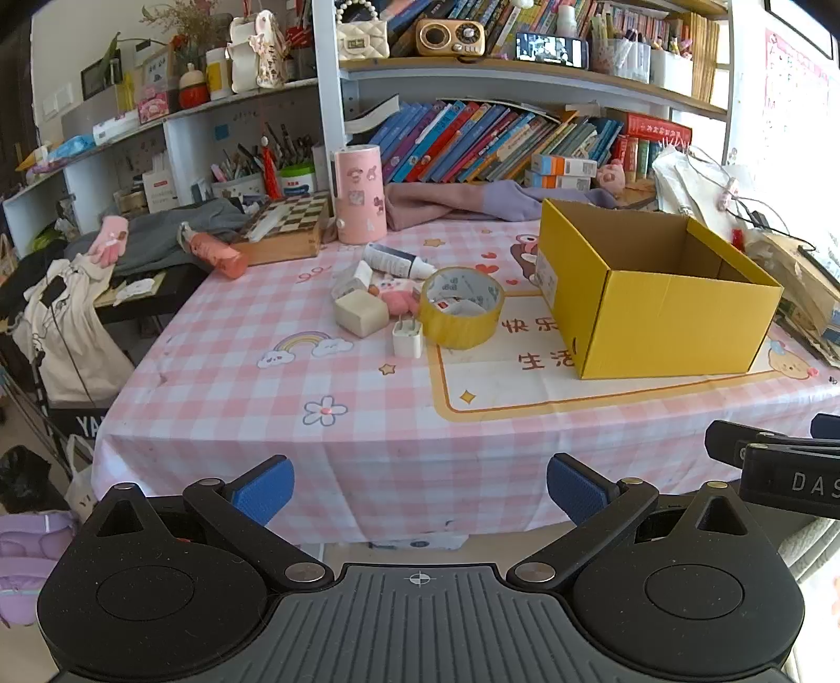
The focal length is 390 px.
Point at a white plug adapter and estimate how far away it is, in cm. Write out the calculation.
Pixel: (407, 336)
Edge pixels: (407, 319), (407, 358)
Span in pixels = 358 − 319 = 39 px
Physical span ≈ 3.9 cm
Depth = focal length × physical span / span in pixels = 390 × 3.9 / 39 = 39.0 cm
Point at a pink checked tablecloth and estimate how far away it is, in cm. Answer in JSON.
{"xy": [294, 399], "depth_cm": 35.4}
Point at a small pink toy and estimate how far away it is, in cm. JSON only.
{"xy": [397, 296], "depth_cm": 46.1}
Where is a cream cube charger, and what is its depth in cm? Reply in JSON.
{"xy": [361, 312], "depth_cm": 41.4}
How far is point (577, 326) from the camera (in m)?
0.363
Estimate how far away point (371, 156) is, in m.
0.558
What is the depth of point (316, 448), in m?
0.317
